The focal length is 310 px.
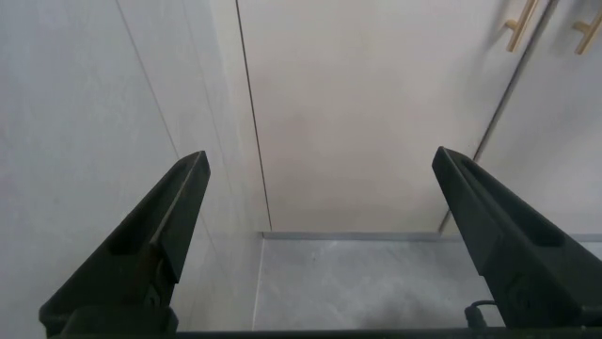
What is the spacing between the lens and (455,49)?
19.93 inches

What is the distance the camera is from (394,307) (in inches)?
28.45

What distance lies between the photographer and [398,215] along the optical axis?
81.4 cm

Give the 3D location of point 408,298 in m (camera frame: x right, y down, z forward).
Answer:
(0.260, 0.301, 0.735)

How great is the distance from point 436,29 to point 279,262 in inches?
24.36

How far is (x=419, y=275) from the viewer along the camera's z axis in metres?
0.77

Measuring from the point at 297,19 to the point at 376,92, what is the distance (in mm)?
191

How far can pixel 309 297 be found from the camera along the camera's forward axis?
74.1cm

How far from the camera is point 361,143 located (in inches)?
25.43

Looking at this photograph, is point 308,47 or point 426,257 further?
point 426,257

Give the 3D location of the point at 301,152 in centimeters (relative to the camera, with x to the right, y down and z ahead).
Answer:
(0.2, -4.6, 66.2)

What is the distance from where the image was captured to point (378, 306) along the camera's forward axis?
724mm

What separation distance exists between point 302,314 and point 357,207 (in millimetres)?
292

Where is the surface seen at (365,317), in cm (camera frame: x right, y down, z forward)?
(15.0, 33.3, 70.8)

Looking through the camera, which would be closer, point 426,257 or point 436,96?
point 436,96

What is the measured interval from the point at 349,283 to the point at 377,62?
0.52 meters

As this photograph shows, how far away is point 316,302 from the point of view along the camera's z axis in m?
0.73

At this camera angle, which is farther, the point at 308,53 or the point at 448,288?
the point at 448,288

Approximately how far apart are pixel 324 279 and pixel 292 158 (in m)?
0.32

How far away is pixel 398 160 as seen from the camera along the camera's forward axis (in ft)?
2.22

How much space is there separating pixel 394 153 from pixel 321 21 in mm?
316
